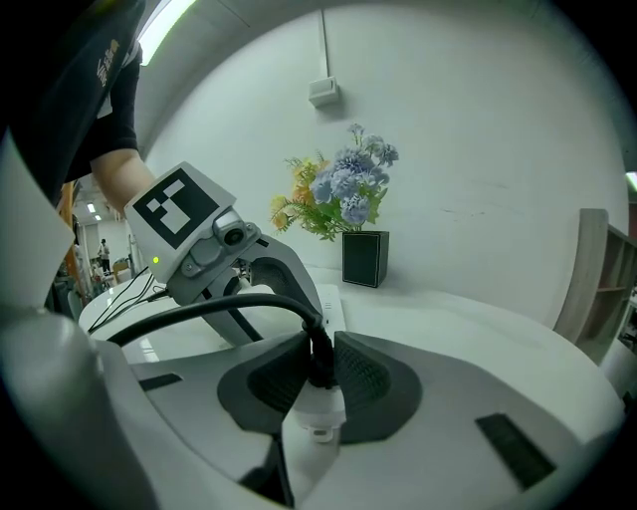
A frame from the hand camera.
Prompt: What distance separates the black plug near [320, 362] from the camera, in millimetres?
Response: 100 millimetres.

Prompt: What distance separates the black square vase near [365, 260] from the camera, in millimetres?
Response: 320 millimetres.

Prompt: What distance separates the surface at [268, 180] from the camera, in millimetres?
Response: 498 millimetres.

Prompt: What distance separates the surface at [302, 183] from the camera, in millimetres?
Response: 282 millimetres.

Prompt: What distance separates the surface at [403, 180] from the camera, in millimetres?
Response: 359 millimetres.

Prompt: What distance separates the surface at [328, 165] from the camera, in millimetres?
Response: 238 millimetres.

